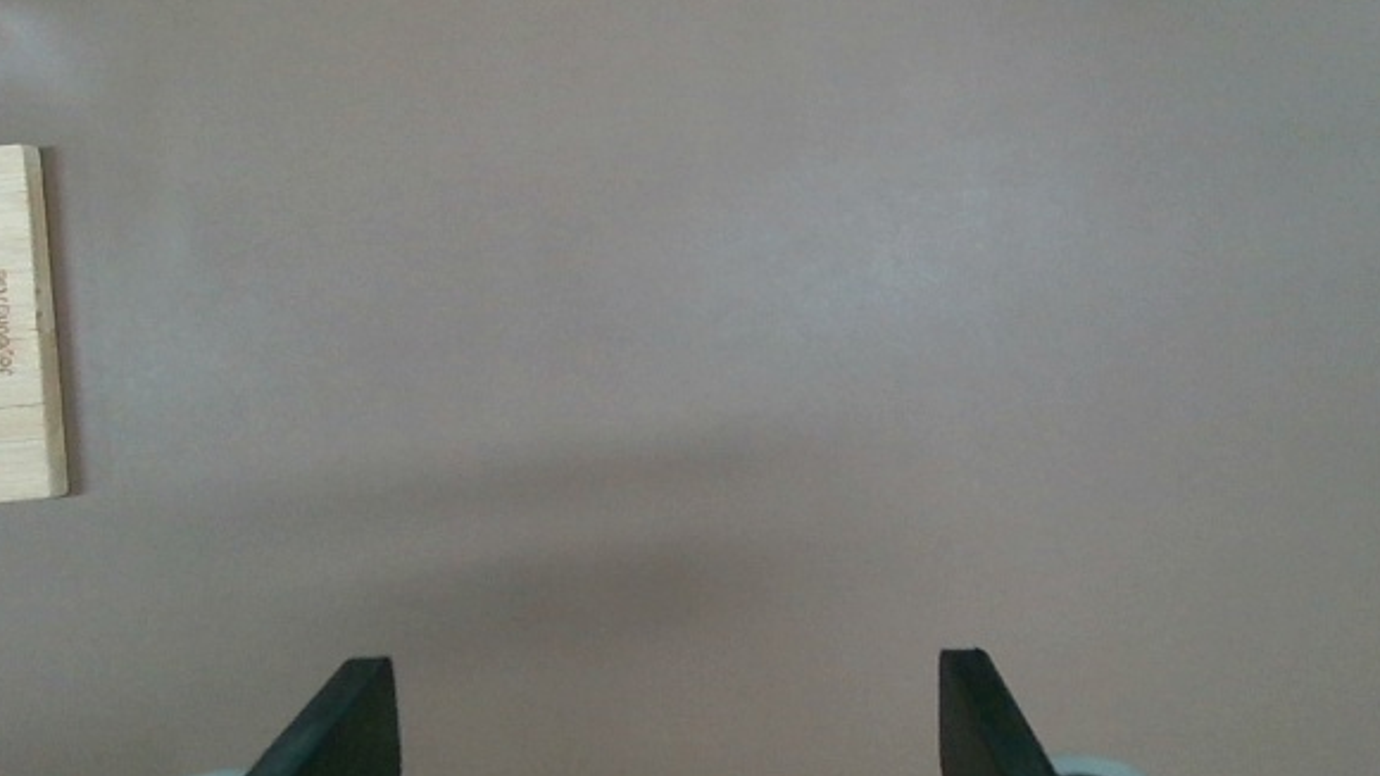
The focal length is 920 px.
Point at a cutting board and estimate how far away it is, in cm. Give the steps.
Pixel: (17, 327)
Opposite edges: (17, 146), (17, 501)
Size in the image = 501 - 146 = 355 px
Physical size ≈ 24.0 cm
Distance = focal length · physical size / size in the image = 920 · 24.0 / 355 = 62.2 cm
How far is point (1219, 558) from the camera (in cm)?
60.0
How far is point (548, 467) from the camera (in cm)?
61.7
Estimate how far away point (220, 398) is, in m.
0.625
